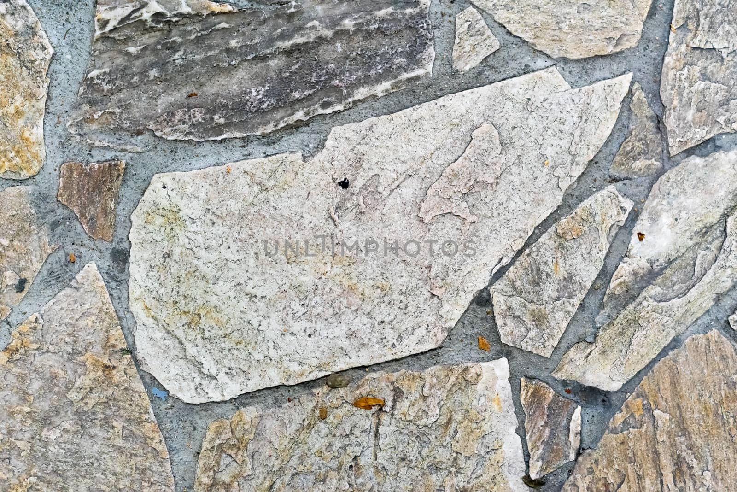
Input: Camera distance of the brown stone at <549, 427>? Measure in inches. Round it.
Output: 25
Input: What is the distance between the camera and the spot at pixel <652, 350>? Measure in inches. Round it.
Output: 25
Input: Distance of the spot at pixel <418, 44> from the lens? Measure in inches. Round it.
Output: 23
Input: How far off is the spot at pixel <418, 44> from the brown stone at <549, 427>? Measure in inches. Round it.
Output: 14
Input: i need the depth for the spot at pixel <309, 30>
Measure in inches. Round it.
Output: 23
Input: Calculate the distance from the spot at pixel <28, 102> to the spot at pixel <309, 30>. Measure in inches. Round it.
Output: 9
